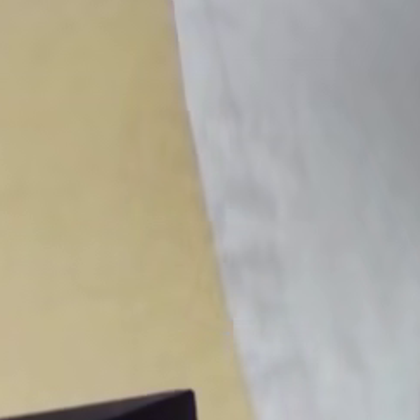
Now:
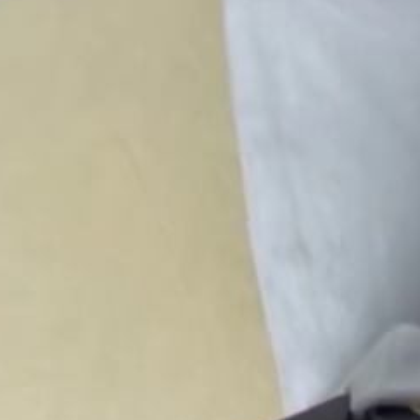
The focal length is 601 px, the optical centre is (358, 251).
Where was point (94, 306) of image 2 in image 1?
[44, 169]
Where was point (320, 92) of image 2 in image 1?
out of view
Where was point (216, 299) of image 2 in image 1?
[156, 154]
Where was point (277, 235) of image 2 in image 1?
[211, 96]
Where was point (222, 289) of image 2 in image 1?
[160, 145]
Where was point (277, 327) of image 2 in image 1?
[211, 176]
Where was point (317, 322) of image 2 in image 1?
[247, 170]
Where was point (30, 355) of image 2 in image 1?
out of view
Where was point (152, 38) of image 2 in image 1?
out of view
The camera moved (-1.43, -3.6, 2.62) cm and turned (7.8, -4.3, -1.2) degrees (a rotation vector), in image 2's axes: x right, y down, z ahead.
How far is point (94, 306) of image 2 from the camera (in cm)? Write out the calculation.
Match in image 1: (44, 169)
Lens distortion: too large to triangulate
Depth by eye: about 29.0 cm
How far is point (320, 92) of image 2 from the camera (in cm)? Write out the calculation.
Match in image 1: out of view, so can't triangulate
Depth by eye: about 35.7 cm
